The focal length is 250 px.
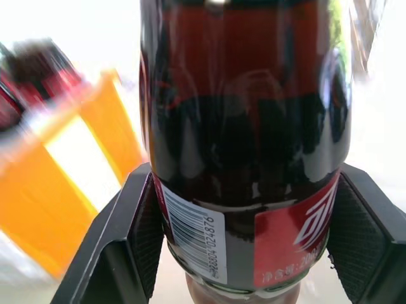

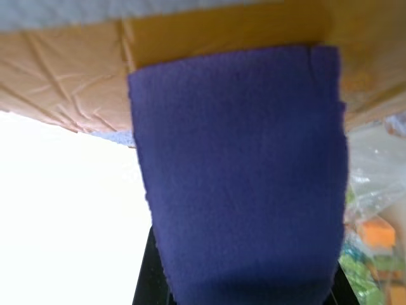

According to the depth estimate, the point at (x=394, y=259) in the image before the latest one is 5 cm from the camera.
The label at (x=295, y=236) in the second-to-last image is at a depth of 6 cm.
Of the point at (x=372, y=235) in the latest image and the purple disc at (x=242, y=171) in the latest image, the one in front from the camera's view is the purple disc at (x=242, y=171) in the latest image.
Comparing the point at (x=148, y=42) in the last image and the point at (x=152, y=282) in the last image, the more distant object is the point at (x=152, y=282) in the last image.
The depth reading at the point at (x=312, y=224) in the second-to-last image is 6 cm.
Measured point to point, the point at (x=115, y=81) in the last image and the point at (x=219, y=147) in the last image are 3 cm apart.
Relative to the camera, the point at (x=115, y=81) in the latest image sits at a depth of 5 cm.
